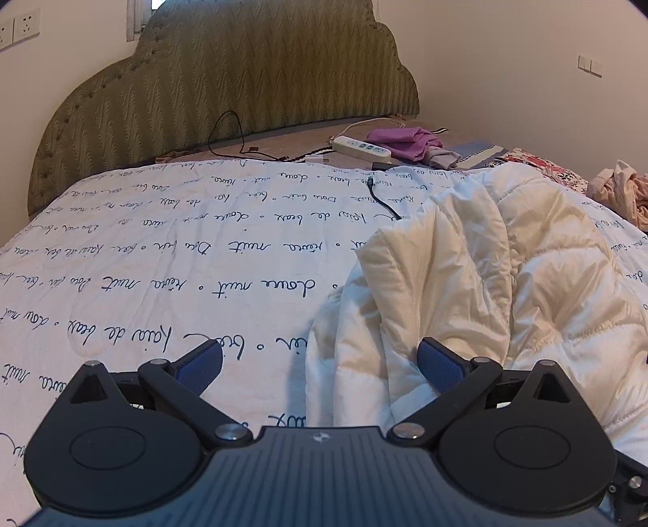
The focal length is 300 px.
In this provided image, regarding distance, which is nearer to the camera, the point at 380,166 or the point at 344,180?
the point at 344,180

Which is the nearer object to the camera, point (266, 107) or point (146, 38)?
point (146, 38)

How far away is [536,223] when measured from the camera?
0.147 m

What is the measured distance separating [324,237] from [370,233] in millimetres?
59

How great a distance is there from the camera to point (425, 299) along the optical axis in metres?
0.143

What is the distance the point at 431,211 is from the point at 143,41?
2.975 ft

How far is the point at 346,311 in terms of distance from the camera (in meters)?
0.168

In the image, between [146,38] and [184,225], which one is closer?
[184,225]

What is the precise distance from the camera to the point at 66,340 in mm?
198

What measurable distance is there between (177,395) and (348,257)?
26.5 centimetres

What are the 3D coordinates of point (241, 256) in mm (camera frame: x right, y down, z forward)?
(-83, -13, 314)

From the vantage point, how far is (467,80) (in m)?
1.512

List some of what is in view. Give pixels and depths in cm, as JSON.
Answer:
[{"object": "purple cloth", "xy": [405, 140], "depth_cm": 83.5}, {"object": "power strip", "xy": [361, 147], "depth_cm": 79.7}, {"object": "green padded headboard", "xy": [227, 81], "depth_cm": 81.2}, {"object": "cream quilted puffer jacket", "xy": [486, 276], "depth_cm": 14.1}]

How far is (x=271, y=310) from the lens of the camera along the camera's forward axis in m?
0.255

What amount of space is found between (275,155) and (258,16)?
1.812ft

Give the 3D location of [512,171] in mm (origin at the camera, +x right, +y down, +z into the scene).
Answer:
(128, -65, 165)

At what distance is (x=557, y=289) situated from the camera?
0.128 metres

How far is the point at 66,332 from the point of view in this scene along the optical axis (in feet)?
0.670
